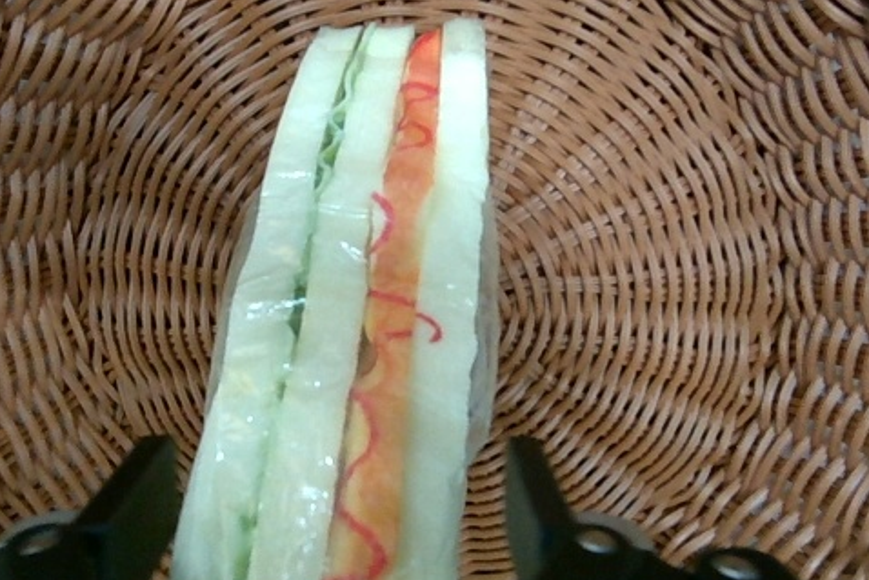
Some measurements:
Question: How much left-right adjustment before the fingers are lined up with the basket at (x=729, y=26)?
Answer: right 4.1 in

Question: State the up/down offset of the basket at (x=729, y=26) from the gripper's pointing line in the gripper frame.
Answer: up 4.1 in

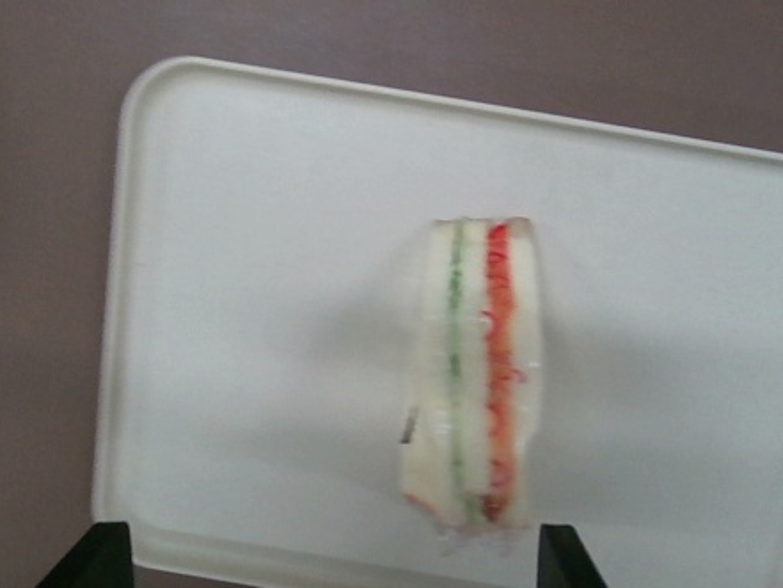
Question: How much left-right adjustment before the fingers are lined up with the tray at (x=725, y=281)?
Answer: right 7.0 in

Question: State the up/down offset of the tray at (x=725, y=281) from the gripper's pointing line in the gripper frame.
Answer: up 1.5 in

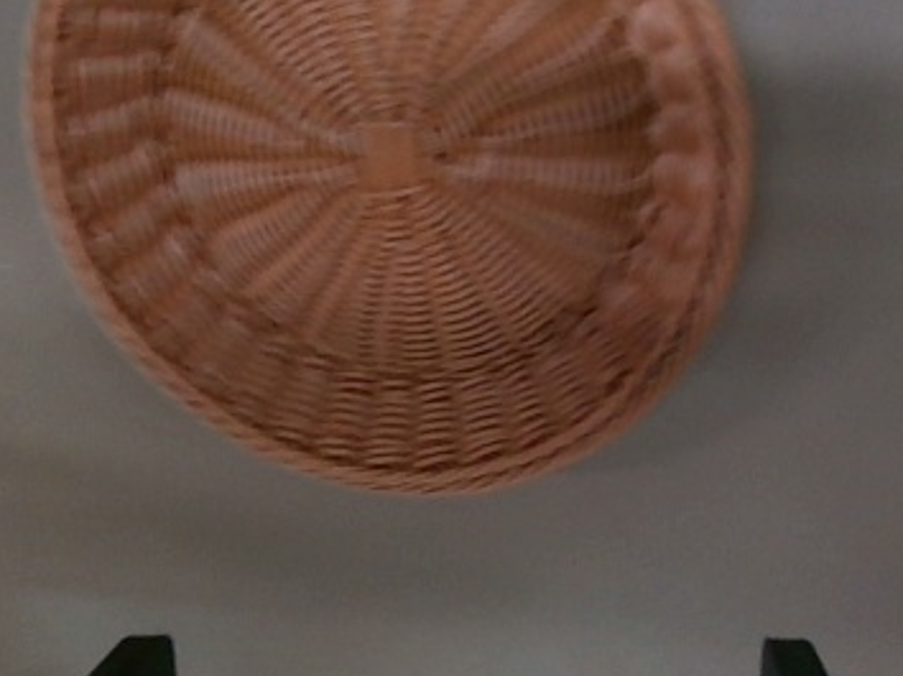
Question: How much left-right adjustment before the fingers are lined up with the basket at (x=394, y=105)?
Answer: left 2.1 in

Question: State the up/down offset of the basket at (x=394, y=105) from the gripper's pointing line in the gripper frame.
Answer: up 4.1 in

